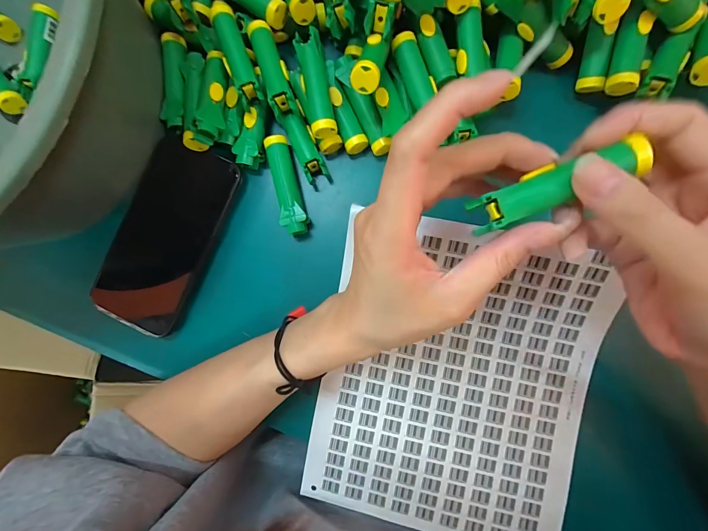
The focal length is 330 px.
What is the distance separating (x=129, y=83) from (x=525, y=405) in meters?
0.385

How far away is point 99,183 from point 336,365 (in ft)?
0.723

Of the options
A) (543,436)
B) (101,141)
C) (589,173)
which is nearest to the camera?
(589,173)

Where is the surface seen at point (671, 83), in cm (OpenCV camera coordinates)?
(21.9, -12.6, 22.9)

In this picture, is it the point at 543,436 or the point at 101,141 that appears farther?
the point at 543,436

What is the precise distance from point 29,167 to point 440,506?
352 millimetres

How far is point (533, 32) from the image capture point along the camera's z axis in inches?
9.61

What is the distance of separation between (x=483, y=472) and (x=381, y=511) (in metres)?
0.091

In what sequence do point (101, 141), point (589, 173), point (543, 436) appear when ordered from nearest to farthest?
point (589, 173) → point (101, 141) → point (543, 436)

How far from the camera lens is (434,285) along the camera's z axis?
166 mm

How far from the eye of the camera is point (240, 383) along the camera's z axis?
22.2cm

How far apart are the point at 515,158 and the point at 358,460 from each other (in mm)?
257

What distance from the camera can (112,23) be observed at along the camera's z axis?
212 millimetres

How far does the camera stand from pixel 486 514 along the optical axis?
268 mm

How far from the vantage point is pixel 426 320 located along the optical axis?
6.64 inches

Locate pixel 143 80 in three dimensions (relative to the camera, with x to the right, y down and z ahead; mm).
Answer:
(-158, -139, 251)

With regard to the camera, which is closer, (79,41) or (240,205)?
(79,41)

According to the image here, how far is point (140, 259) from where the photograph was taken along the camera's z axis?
0.329 metres

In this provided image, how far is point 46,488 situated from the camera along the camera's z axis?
7.80 inches

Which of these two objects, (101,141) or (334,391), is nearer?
(101,141)

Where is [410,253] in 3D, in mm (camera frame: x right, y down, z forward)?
(26, -6, 156)

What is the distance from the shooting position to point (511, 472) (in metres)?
0.267

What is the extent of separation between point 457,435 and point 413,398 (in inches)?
1.79
